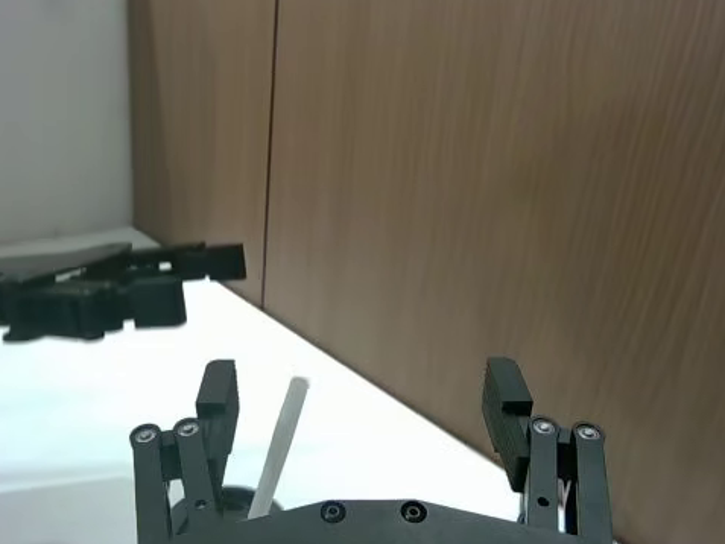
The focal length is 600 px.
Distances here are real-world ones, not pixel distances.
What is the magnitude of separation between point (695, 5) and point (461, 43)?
0.165 m

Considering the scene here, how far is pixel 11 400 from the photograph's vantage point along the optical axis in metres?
0.530

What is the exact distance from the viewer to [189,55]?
0.743 meters

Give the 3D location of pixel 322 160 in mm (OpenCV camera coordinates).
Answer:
(-41, -115, 607)

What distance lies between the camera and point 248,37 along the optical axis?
64.7 centimetres

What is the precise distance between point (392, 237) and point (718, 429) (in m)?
0.290

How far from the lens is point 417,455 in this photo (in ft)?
1.741

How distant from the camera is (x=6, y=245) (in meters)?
0.840

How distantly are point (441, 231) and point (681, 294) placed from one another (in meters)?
0.193

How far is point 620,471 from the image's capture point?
0.456 m

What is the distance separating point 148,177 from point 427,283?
54.8cm

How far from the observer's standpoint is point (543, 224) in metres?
0.452

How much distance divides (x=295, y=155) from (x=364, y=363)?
0.233 m

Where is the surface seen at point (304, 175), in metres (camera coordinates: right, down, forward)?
(-0.062, -0.103, 0.632)

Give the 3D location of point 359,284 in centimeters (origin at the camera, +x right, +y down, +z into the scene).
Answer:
(-0.4, 1.3, 61.2)

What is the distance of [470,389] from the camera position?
1.770 feet

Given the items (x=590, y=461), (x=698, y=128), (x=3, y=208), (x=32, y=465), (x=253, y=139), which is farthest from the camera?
(x=3, y=208)

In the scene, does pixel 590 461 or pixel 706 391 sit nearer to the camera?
pixel 590 461

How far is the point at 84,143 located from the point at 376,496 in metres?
0.683

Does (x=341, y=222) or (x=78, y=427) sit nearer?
(x=78, y=427)

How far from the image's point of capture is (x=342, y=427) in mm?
553

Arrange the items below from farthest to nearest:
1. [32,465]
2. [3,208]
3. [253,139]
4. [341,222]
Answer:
[3,208]
[253,139]
[341,222]
[32,465]
